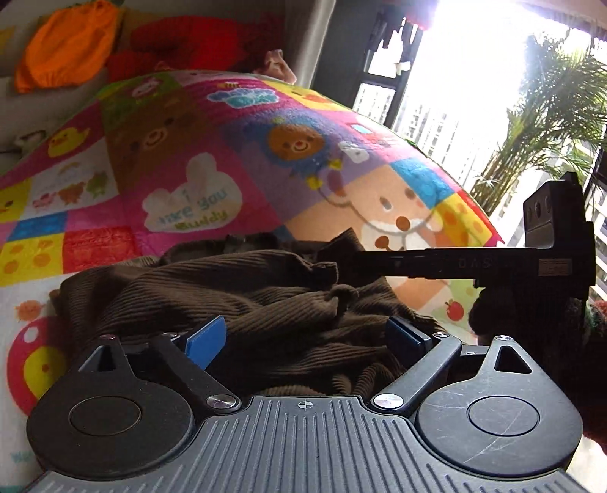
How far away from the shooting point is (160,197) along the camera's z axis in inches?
14.99

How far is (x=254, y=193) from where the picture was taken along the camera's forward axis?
386mm

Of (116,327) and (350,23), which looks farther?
(350,23)

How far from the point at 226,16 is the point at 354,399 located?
1.010 m

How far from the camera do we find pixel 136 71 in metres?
0.607

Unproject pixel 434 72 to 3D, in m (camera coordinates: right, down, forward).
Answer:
(1.194, -1.592, 1.957)

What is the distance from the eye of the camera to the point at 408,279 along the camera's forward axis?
0.352 meters

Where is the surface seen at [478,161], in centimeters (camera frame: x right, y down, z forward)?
(140.8, -70.7, 185.3)

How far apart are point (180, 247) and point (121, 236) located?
0.093 meters

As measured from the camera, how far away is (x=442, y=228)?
1.251 ft

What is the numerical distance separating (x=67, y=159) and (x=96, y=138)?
76 millimetres

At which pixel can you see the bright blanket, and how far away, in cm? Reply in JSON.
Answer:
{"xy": [235, 159], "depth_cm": 39.3}

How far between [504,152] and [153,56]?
1.862 m

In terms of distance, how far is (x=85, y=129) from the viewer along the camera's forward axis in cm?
45.5

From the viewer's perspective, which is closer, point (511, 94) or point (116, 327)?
point (116, 327)

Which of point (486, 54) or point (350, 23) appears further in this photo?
point (486, 54)

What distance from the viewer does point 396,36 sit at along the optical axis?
1787 millimetres

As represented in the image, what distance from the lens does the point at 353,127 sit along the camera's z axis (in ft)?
1.525
